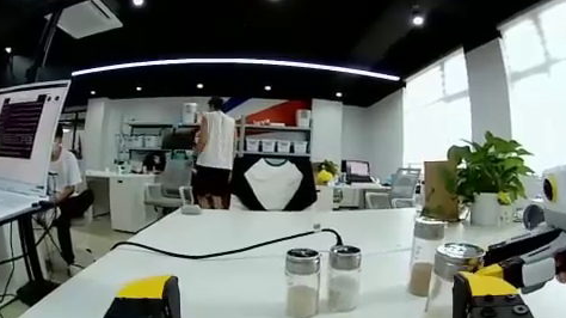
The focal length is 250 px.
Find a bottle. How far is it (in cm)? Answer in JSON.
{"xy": [343, 255], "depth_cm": 31.0}
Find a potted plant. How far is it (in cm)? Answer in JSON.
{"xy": [492, 167], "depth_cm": 74.3}
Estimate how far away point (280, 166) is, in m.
1.365
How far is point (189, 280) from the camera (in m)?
0.351
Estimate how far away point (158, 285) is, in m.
0.085
